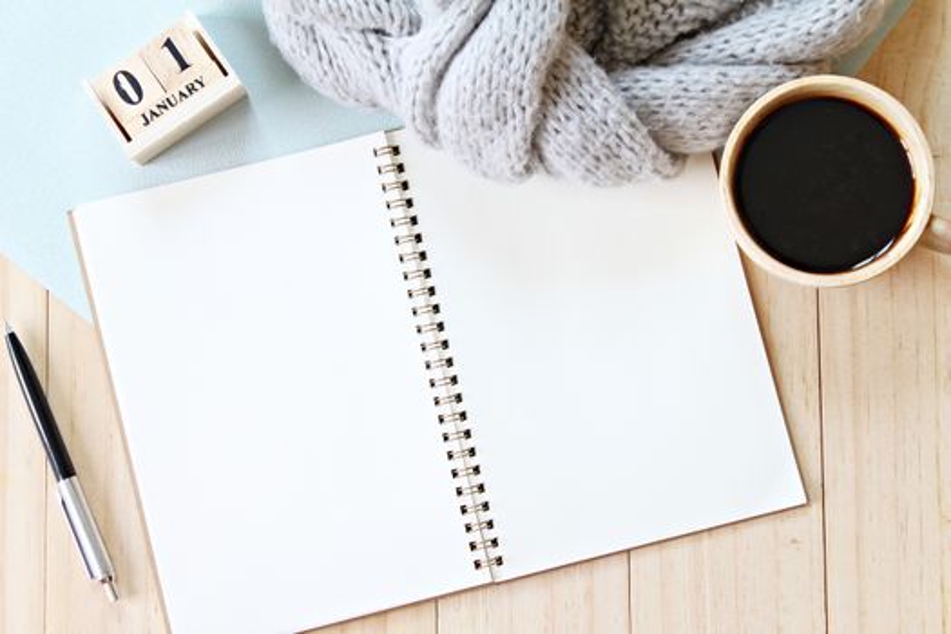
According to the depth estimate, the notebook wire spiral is 0.779 m from the camera.
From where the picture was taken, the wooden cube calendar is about 0.757 m away.
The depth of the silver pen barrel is 0.785 m.
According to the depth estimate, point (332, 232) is 0.782 m from the camera.
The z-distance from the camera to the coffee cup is 0.723 m.
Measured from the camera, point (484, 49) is 0.697 m away.
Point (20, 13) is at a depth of 0.785 m.
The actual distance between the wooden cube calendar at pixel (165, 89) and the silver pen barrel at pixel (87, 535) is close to 0.205 m.
